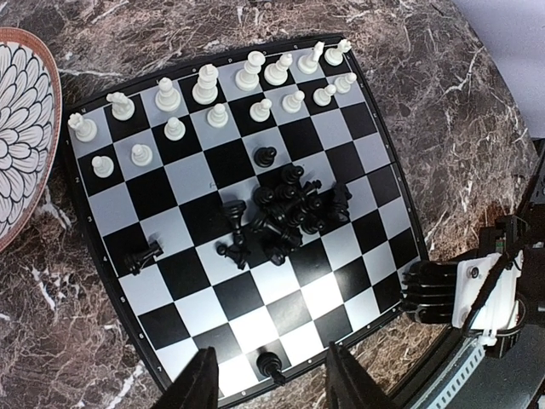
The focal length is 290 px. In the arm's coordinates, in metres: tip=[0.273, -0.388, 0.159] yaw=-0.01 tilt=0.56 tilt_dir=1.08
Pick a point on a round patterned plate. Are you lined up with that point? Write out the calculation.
Round patterned plate: pixel (31, 102)
Spot straight below the gripper: (224, 290)
Gap right in the picture ~ -0.172 m
Gap up in the picture ~ 0.151 m
Picture right, in the arm's axes = (cos(yaw), sin(yaw)) = (cos(-0.01), sin(-0.01)) = (1.000, -0.010)
Picture up, in the arm's axes = (-sin(yaw), cos(yaw)) = (0.010, 1.000)
Move = gap right * picture right + gap up * picture up = -0.172 * (1.000, -0.010) + 0.151 * (0.010, 1.000) = (-0.170, 0.153) m
New position = tip + move = (0.273, -0.388) + (-0.170, 0.153) = (0.103, -0.235) m
Length of the move = sqrt((-0.170)**2 + 0.153**2) = 0.229 m
Lined up (within 0.02 m)? 0.229 >= 0.02, so no
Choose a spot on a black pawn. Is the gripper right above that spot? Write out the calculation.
Black pawn: pixel (264, 158)
Spot straight below the gripper: (224, 290)
Gap right in the picture ~ 0.030 m
Gap up in the picture ~ 0.099 m
Picture right, in the arm's axes = (cos(yaw), sin(yaw)) = (cos(-0.01), sin(-0.01)) = (1.000, -0.010)
Picture up, in the arm's axes = (-sin(yaw), cos(yaw)) = (0.010, 1.000)
Move = gap right * picture right + gap up * picture up = 0.030 * (1.000, -0.010) + 0.099 * (0.010, 1.000) = (0.031, 0.099) m
New position = tip + move = (0.273, -0.388) + (0.031, 0.099) = (0.304, -0.289) m
Length of the move = sqrt(0.031**2 + 0.099**2) = 0.104 m
Lined up (within 0.02 m)? 0.104 >= 0.02, so no
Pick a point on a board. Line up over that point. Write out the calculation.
Board: pixel (334, 291)
Spot straight below the gripper: (224, 290)
Gap right in the picture ~ 0.092 m
Gap up in the picture ~ -0.008 m
Picture right, in the arm's axes = (cos(yaw), sin(yaw)) = (cos(-0.01), sin(-0.01)) = (1.000, -0.010)
Picture up, in the arm's axes = (-sin(yaw), cos(yaw)) = (0.010, 1.000)
Move = gap right * picture right + gap up * picture up = 0.092 * (1.000, -0.010) + (-0.008) * (0.010, 1.000) = (0.092, -0.009) m
New position = tip + move = (0.273, -0.388) + (0.092, -0.009) = (0.365, -0.397) m
Length of the move = sqrt(0.092**2 + (-0.009)**2) = 0.092 m
Lined up before the move (within 0.02 m)? 0.092 >= 0.02, so no
